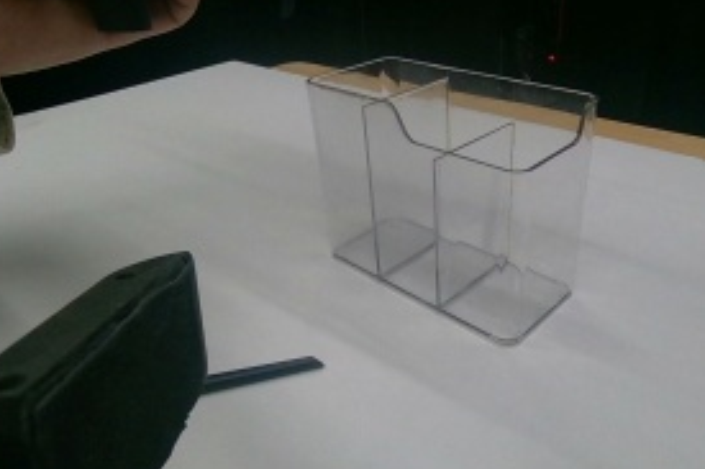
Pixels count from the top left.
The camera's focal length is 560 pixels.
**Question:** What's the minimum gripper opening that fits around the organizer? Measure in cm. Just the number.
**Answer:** 13.4

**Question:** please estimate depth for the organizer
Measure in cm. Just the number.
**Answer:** 22.9

